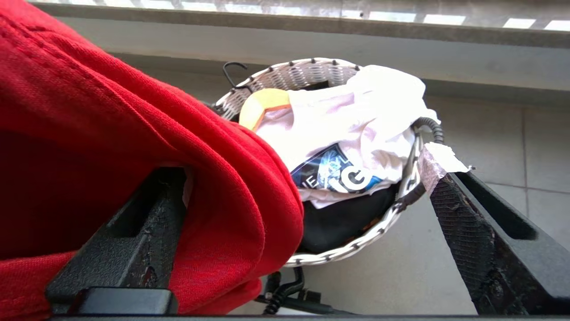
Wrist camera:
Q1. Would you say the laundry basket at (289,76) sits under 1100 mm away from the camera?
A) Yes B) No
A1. A)

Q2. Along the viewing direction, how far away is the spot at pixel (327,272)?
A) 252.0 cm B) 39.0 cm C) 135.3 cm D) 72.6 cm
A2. D)

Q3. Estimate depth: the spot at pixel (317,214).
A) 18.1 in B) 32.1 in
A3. A)

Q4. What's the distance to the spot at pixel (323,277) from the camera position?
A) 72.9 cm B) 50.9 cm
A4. A)

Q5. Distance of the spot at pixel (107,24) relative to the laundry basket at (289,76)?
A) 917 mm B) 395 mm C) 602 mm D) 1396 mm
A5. C)

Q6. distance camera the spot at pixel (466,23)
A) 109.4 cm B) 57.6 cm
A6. B)

